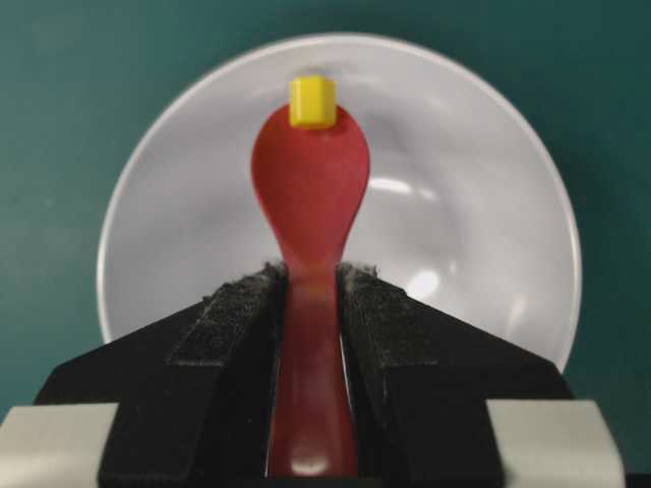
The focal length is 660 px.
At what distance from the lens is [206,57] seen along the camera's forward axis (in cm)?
28.5

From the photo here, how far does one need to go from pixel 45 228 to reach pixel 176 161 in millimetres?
99

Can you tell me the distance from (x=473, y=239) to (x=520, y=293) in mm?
28

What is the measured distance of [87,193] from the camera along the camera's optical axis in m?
0.291

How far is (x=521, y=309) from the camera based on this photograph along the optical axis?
0.711 ft

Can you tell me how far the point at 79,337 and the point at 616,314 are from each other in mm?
220

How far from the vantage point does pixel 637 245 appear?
25.5cm

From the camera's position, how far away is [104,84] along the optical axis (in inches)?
11.59

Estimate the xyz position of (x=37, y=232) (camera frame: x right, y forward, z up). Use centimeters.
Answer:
(-12.6, 29.3, 0.9)

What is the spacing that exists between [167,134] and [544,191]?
12.2 cm

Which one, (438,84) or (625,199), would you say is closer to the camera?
(438,84)

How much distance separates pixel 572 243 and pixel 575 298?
0.054 ft

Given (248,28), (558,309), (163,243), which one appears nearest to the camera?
(558,309)

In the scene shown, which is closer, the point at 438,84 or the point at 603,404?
the point at 438,84

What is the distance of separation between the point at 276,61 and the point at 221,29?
8.3cm

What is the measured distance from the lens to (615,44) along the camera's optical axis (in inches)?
10.43

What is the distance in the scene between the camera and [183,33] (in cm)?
29.0

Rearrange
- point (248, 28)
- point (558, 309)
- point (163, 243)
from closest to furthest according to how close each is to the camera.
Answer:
1. point (558, 309)
2. point (163, 243)
3. point (248, 28)

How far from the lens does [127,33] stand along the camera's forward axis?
0.295m

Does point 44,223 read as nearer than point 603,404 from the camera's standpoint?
No

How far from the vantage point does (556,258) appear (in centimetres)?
20.3

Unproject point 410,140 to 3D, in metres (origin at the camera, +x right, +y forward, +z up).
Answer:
(0.032, 0.237, 0.041)

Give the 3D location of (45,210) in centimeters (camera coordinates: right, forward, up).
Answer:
(-12.3, 29.3, 1.9)
